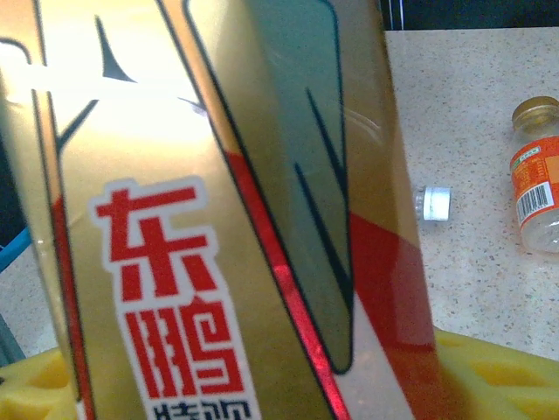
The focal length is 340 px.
Q1. To measure how far the orange-labelled bottle @ (537, 187) is from the gripper, holding the tape's zero end at the orange-labelled bottle @ (537, 187), which way would the tape run as seen from the camera, right or left?
A1. Left.

Q2. If you stood facing the lens, would the orange-labelled bottle @ (537, 187) be on your right compared to the loose white cap @ (433, 202)?
A2. No.

